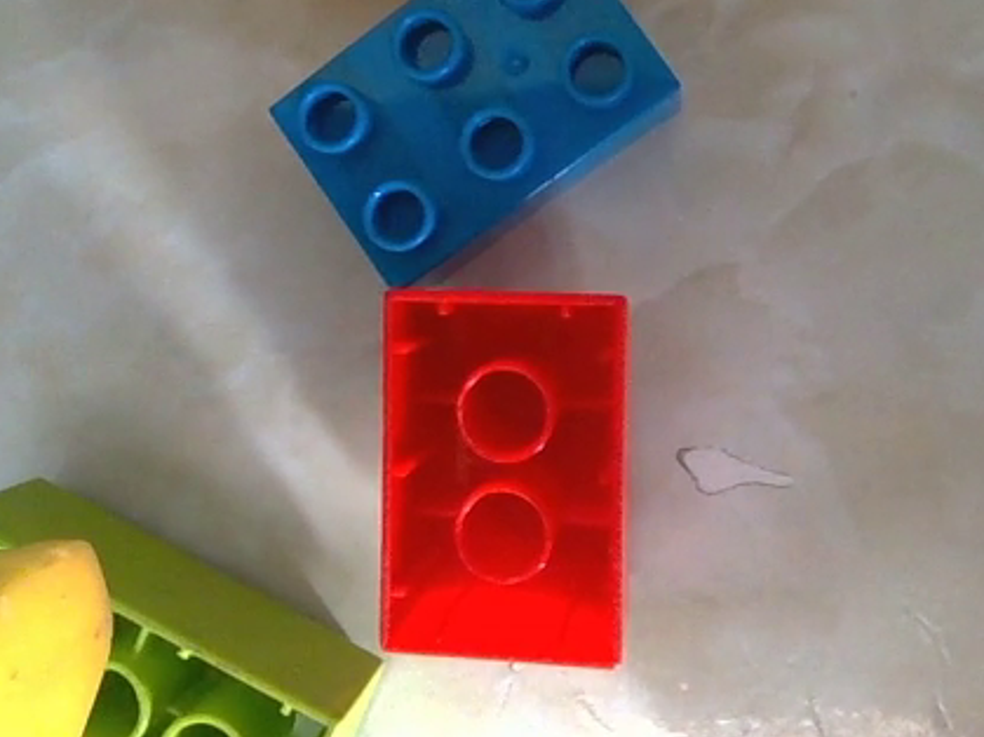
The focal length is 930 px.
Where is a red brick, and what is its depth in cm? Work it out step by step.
Position in the image: (506, 477)
Endpoints: (500, 661), (506, 295)
Apparent span = √((506 − 500)² + (661 − 295)²) = 366 px
Real span ≈ 4.8 cm
Depth = focal length × real span / apparent span = 930 × 4.8 / 366 = 12.2 cm
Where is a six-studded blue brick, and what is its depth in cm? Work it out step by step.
Position in the image: (475, 113)
Endpoints: (406, 5), (541, 194)
Apparent span = √((541 − 406)² + (194 − 5)²) = 232 px
Real span ≈ 3.1 cm
Depth = focal length × real span / apparent span = 930 × 3.1 / 232 = 12.4 cm
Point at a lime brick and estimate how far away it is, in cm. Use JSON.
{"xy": [193, 677], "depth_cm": 13.3}
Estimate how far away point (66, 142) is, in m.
0.152
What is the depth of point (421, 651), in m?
0.121
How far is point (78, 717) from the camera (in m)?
0.089
